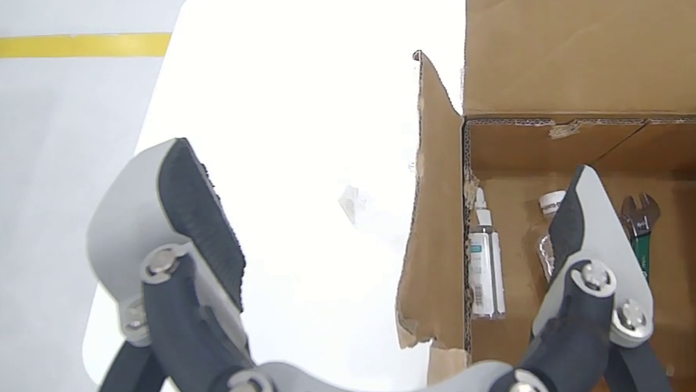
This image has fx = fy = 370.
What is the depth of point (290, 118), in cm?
51.7
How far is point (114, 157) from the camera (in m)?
1.218
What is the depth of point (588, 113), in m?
0.306
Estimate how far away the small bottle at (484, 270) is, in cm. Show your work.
Physical span ≈ 14.1 cm
Opposite edges: (477, 189), (489, 318)
Span in pixels = sqrt((489 - 477)^2 + (318 - 189)^2) = 130 px
Distance from the camera = focal length * physical span / span in pixels = 370 * 14.1 / 130 = 40.1 cm
